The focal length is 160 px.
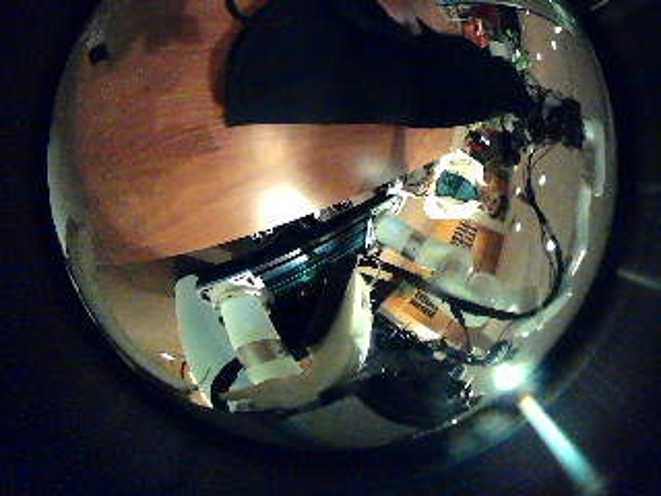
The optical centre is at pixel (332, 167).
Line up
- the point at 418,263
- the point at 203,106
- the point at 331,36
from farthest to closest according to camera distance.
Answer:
the point at 418,263 > the point at 331,36 > the point at 203,106

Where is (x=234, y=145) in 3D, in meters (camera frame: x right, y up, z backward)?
(-0.102, 0.022, -0.145)

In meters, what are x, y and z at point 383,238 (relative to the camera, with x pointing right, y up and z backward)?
(0.154, -0.218, -0.440)

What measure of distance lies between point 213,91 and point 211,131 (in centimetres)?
3.8

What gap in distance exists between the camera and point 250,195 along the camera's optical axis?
170 mm

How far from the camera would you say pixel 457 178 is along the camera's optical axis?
979 mm

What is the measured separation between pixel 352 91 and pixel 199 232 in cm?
26.3

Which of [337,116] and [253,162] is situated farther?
[337,116]

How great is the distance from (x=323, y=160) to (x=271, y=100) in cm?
10.9

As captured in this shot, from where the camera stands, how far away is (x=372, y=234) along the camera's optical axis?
1.601ft

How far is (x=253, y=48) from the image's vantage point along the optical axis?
0.367ft

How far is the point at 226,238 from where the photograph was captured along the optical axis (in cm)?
16.1

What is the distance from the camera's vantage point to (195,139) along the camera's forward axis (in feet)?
0.386

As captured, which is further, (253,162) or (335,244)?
(335,244)

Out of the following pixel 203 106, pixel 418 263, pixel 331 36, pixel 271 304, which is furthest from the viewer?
pixel 418 263

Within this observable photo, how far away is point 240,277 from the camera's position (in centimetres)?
23.2

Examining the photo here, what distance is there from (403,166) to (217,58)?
420 mm

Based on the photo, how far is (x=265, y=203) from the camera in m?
0.185

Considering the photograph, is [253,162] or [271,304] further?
[271,304]

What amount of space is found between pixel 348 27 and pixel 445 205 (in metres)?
1.296

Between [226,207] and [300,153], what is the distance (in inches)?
4.38

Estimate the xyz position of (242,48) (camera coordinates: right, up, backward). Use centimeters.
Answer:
(-8.2, 10.8, -10.7)

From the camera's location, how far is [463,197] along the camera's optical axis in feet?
3.102
